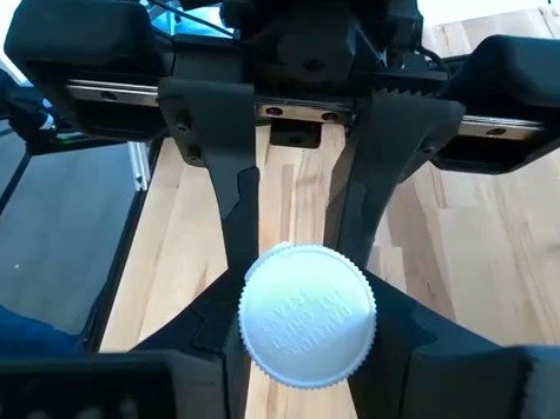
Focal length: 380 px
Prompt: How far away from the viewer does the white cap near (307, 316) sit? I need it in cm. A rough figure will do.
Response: 7 centimeters.

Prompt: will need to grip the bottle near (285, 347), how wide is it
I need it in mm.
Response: 26 millimeters.

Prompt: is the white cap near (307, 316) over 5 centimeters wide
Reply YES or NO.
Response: NO.

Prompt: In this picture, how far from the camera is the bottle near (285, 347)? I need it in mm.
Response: 70 millimeters.

